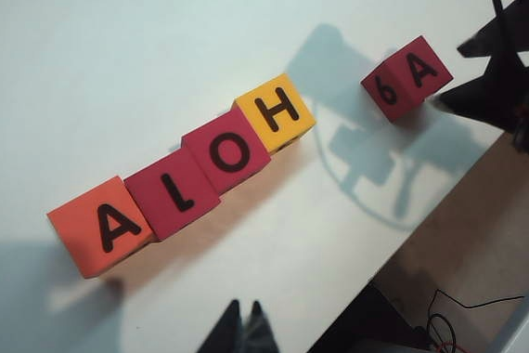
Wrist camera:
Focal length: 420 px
Can you tell whether the crimson block at pixel (x=173, y=193) is broader than 1 inch?
yes

Tell me the distance from the viewpoint to the crimson block at pixel (x=173, y=193). (Unit: inches)
That's 11.9 inches.

